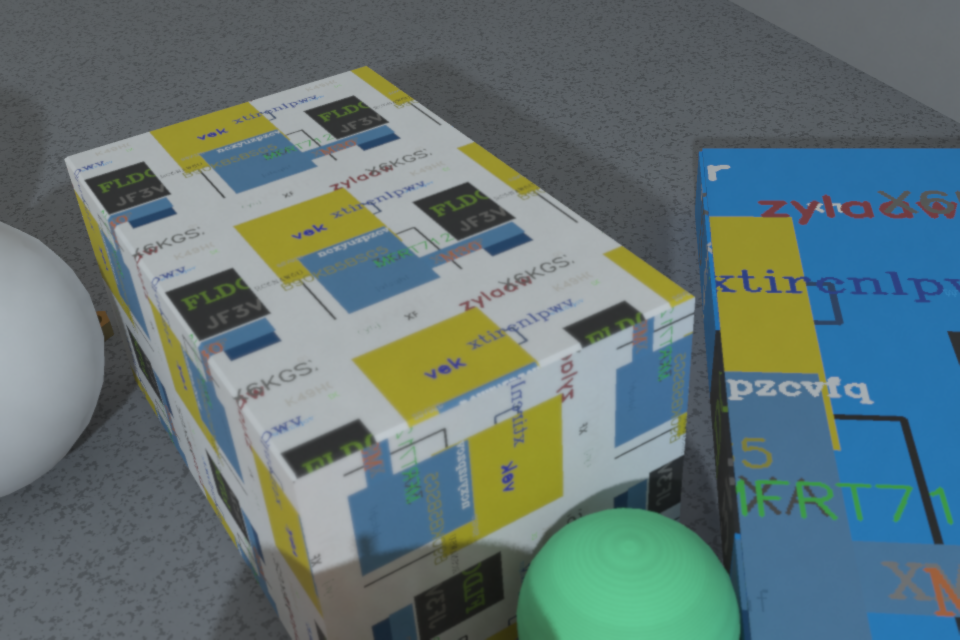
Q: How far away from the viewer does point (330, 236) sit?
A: Maybe 22.1 centimeters.
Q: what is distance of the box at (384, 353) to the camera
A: It's 19.0 centimeters away.
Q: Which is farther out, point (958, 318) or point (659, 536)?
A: Point (958, 318) is the more distant one.
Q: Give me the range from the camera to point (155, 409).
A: It's roughly 28.1 centimeters from the lens.
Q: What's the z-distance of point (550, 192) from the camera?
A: Close to 36.3 centimeters.
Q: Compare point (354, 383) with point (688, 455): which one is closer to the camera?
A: That's point (354, 383).
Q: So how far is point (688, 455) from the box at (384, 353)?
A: Estimated: 10.1 centimeters.
